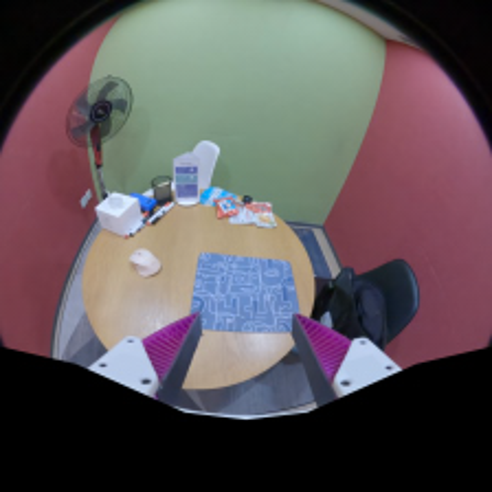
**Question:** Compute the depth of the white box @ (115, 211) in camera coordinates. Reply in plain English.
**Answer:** Around 20.8 inches.

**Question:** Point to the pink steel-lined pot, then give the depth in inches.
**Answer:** I don't see a pink steel-lined pot.

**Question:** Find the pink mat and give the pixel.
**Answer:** I can't answer that: there isn't a pink mat in the photo.

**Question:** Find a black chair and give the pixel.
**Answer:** (400, 295)

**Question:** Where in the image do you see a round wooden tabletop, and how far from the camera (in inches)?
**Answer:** (132, 308), 16.7 inches

